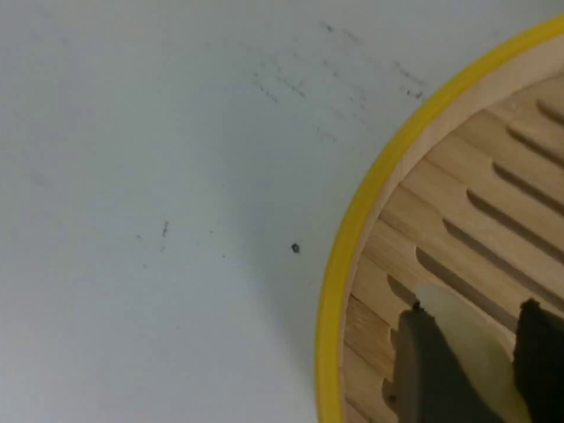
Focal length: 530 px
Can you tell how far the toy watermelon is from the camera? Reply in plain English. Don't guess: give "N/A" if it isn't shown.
N/A

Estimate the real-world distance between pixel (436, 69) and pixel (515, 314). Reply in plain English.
From pixel (436, 69) to pixel (515, 314) it is 0.122 m.

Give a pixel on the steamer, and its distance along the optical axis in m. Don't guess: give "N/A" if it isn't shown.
(350, 235), 0.172 m

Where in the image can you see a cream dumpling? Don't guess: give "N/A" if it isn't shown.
(467, 337)

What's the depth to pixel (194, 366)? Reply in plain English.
Seen from the camera, pixel (194, 366) lies at a depth of 0.232 m.

